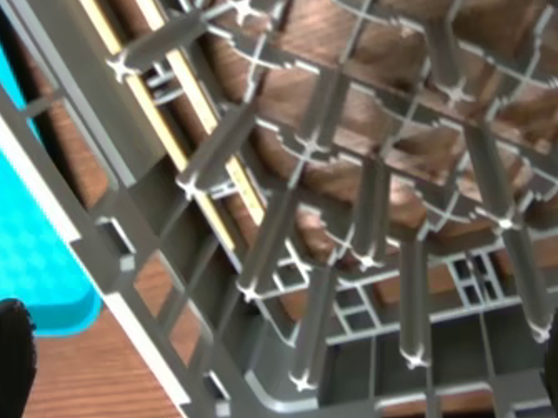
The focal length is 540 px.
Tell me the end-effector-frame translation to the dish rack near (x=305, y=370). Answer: 0.7 centimeters to the right, then 12.5 centimeters down, then 10.3 centimeters forward
